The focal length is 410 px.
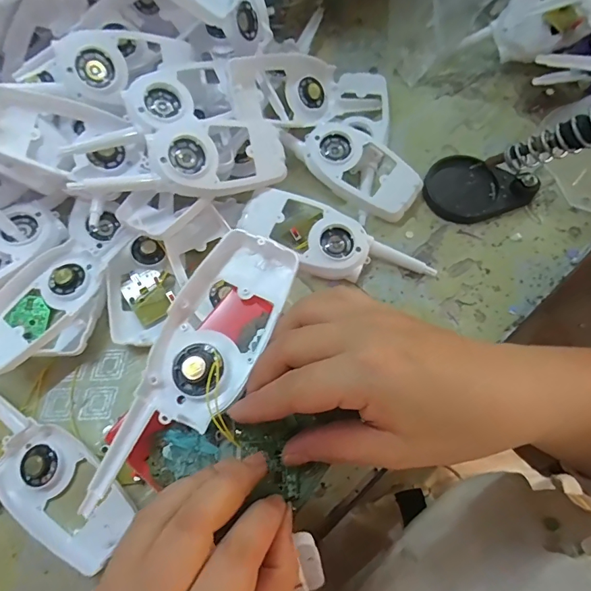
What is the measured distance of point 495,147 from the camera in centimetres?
39.9

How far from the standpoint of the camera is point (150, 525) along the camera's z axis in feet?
0.525

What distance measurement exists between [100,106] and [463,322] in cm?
34.0

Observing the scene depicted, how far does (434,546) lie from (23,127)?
42.7cm

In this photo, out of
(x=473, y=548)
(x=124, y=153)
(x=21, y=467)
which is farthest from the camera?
(x=124, y=153)

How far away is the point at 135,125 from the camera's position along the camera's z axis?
12.81 inches

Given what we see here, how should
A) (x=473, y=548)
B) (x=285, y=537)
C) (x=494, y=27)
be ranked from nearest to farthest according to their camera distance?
(x=285, y=537), (x=473, y=548), (x=494, y=27)

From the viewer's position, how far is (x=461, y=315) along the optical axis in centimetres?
33.5

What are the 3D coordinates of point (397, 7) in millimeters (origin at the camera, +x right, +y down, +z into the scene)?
(94, -268, 382)

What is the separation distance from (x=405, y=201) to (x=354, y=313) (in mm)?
197

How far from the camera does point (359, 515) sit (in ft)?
1.162

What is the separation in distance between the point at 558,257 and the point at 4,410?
0.456 m

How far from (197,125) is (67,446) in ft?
0.858

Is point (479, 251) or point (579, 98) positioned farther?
point (579, 98)

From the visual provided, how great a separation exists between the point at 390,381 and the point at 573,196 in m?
0.318

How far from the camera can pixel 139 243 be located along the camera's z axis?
0.351 m

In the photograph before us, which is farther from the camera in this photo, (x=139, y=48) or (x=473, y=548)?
(x=139, y=48)

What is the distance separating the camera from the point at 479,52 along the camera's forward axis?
0.432 m

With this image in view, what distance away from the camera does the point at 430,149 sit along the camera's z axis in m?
0.400

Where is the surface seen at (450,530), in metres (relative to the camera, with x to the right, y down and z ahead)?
(0.107, 0.162, 0.284)

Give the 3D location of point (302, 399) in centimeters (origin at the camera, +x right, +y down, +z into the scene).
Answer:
(0.3, 4.5, 17.7)

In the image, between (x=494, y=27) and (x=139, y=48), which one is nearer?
(x=139, y=48)

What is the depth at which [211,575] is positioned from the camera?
148 millimetres
